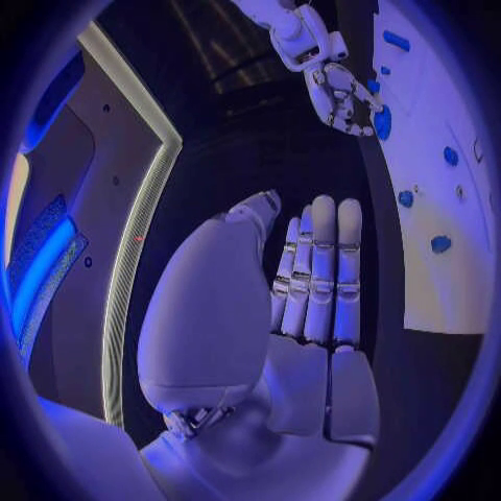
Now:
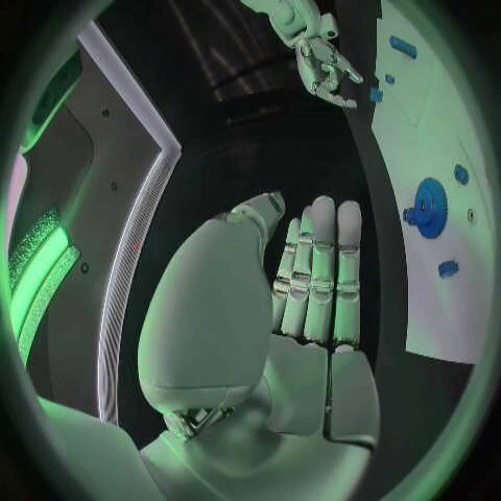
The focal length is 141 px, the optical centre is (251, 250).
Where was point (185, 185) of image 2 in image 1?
[186, 177]
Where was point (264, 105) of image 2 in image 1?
[265, 98]
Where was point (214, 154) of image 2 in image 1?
[215, 147]
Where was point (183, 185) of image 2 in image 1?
[184, 178]
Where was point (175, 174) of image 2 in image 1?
[177, 167]
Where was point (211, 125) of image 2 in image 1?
[211, 118]
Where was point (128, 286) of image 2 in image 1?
[131, 280]
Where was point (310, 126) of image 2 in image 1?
[311, 118]
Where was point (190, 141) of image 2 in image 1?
[191, 134]
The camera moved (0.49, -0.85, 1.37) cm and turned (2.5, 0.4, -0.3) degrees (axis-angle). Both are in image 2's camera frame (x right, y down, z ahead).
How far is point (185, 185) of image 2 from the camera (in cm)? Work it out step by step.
Match in image 1: (186, 177)
Lens distortion: too large to triangulate
Depth ≈ 106.5 cm
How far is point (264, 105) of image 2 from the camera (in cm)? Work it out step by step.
Match in image 1: (265, 98)
Lens distortion: too large to triangulate
Depth ≈ 107.6 cm
